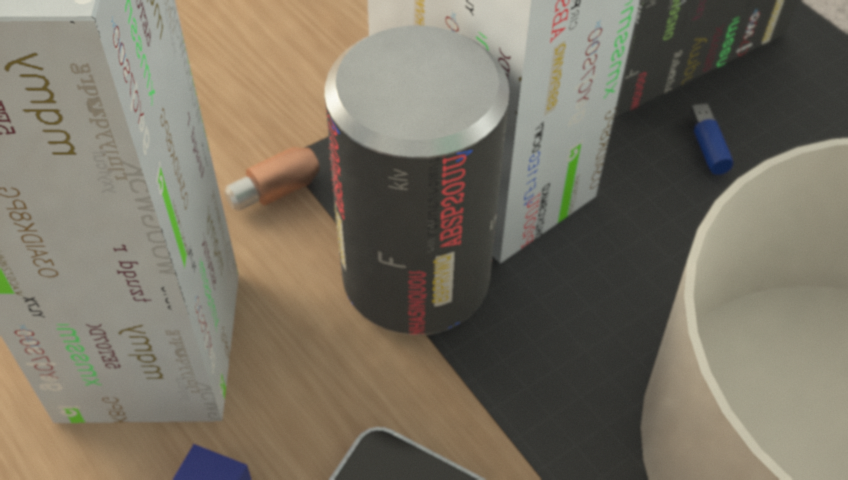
The plug located at (711, 140) vs the can located at (416, 174): is the first one nearer the camera?
=> Nope
How do the spot at (187, 262) and the spot at (765, 375) compare, which is closer to the camera?
=> spot at (187, 262)
What is the distance between the camera and the spot at (760, 271)? Report lengths in mm. Leave out the unit.
=> 438
Based on this photo, what's the distance between the plug located at (711, 140) and the can located at (416, 174)? Report lengths in mm. Leave out the unit.
=> 204
